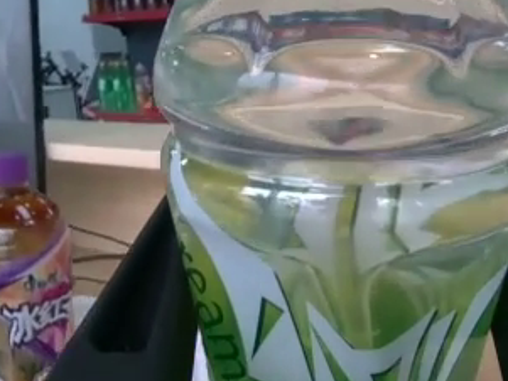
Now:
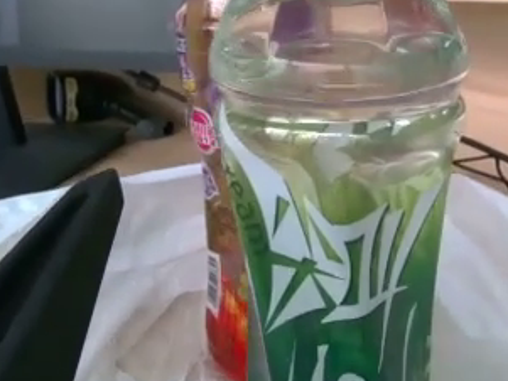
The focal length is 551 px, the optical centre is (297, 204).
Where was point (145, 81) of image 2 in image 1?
hidden
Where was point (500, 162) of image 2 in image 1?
hidden
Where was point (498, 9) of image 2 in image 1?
hidden
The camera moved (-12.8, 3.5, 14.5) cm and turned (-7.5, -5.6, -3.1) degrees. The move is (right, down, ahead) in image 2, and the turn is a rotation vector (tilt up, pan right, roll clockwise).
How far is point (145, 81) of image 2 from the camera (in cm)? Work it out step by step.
Match in image 1: hidden, so can't triangulate
Estimated depth ≈ 64.8 cm
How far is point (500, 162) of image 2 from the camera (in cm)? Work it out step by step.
Match in image 1: hidden, so can't triangulate
Estimated depth ≈ 44.7 cm
